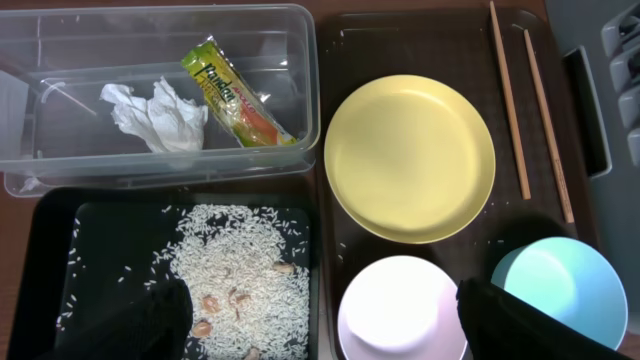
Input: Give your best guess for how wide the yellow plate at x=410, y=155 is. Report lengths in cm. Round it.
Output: 18 cm
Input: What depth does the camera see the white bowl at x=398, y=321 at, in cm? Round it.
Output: 33 cm
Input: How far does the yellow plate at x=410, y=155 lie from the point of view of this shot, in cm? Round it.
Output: 36 cm
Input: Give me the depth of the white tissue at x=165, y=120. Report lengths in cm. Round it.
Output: 33 cm
